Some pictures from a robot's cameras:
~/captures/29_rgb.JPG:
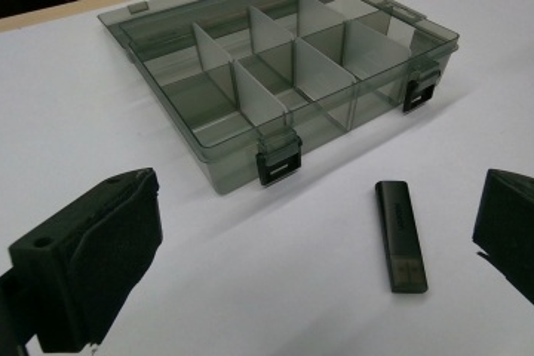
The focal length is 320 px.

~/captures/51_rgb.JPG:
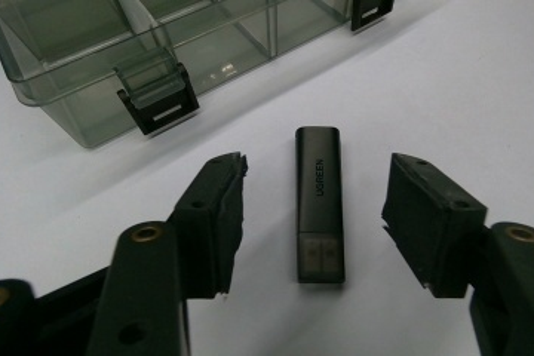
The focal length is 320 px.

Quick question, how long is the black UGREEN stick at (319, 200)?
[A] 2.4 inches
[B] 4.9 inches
[A] 2.4 inches
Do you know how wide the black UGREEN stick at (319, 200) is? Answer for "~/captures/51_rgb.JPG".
0.6 inches
